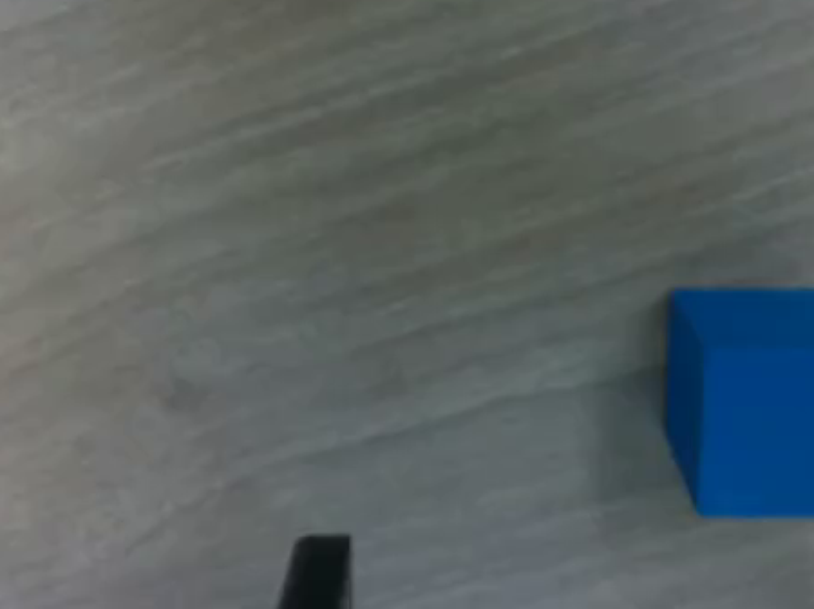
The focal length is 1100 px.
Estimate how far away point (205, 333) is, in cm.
18.3
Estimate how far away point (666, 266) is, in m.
0.177
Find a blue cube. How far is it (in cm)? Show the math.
Location: (775, 405)
Endpoints: (776, 288), (776, 515)
Size in the image = 515 - 288 = 227 px
True size ~ 3.5 cm
Depth = focal length * true size / size in the image = 1100 * 3.5 / 227 = 17.0 cm
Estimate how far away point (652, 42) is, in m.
0.169
